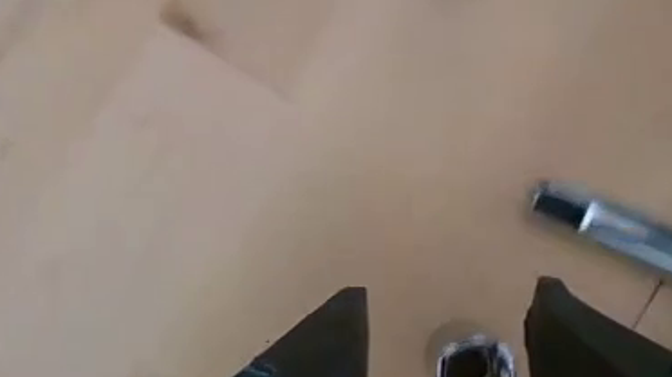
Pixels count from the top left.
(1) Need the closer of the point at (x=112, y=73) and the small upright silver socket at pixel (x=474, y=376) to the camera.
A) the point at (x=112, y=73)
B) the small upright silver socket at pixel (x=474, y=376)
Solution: B)
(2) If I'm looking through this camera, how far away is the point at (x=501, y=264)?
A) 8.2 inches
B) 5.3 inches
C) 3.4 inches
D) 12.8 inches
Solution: B)
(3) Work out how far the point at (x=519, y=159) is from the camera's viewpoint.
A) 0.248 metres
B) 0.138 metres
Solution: B)
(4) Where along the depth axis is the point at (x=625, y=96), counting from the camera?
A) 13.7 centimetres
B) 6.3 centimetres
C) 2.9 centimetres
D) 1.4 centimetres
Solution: A)
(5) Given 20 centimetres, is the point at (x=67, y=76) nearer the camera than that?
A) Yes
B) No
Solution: A)
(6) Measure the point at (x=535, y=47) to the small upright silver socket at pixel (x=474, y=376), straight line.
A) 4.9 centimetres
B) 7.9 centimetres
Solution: B)
